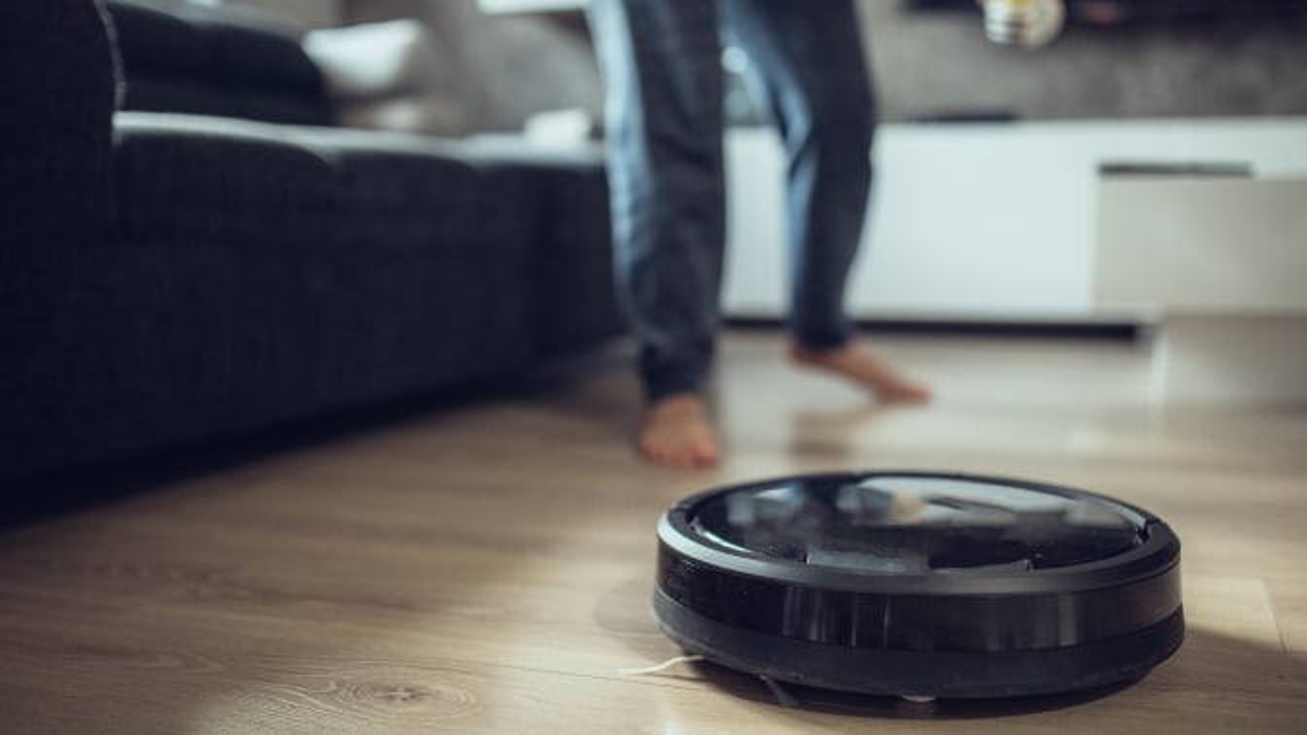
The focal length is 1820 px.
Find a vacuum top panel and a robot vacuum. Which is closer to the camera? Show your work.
Vacuum top panel: at (913, 524), depth ≈ 118.3 cm
Robot vacuum: at (922, 586), depth ≈ 106.9 cm
Comparison: 106.9 < 118.3
Closer to the camera: robot vacuum
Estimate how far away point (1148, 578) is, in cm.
110.4
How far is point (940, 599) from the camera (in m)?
1.066
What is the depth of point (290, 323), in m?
1.720
